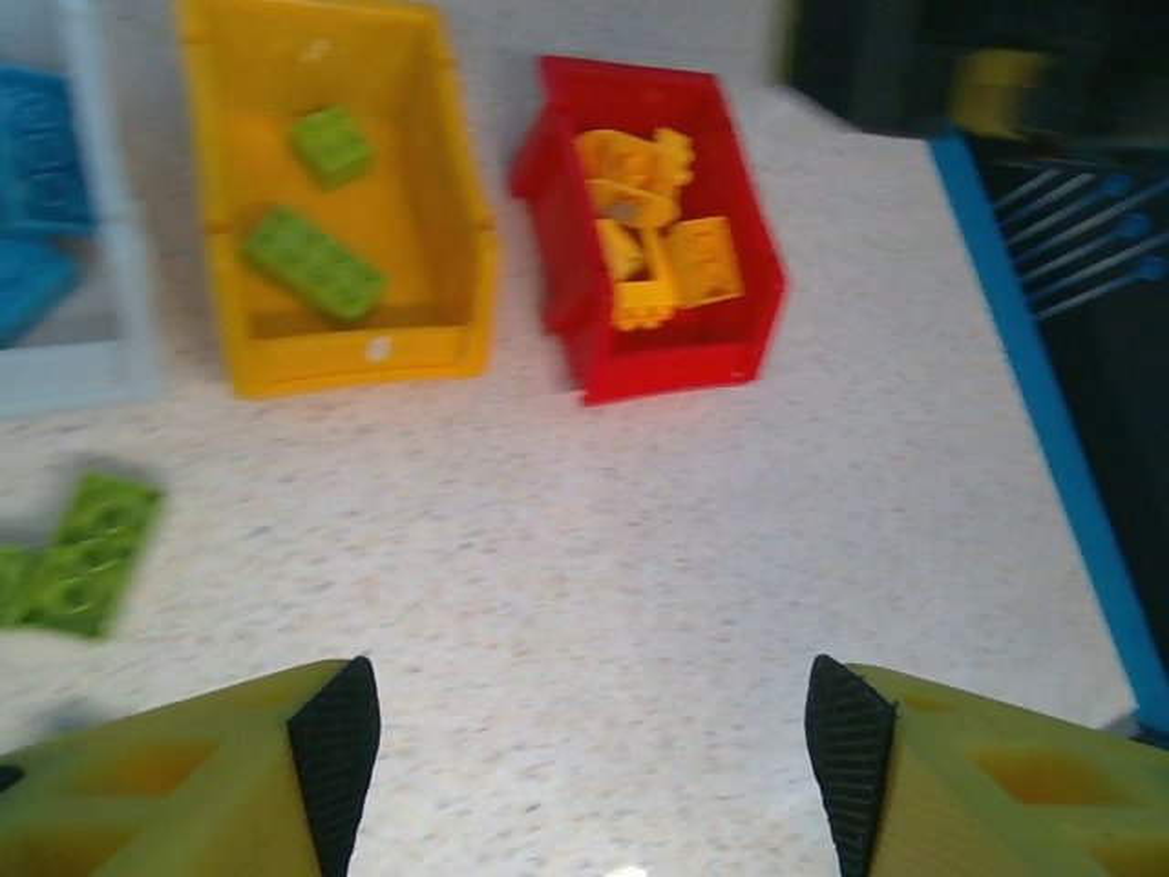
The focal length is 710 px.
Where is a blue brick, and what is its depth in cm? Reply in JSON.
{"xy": [42, 178], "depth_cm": 29.0}
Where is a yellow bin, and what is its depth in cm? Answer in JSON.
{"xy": [269, 63], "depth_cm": 34.7}
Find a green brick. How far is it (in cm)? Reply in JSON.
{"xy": [335, 282], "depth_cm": 35.1}
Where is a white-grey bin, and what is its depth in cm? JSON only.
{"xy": [95, 355], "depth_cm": 28.0}
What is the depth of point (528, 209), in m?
0.431
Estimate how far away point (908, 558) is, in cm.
48.3
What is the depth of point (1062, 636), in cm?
52.3
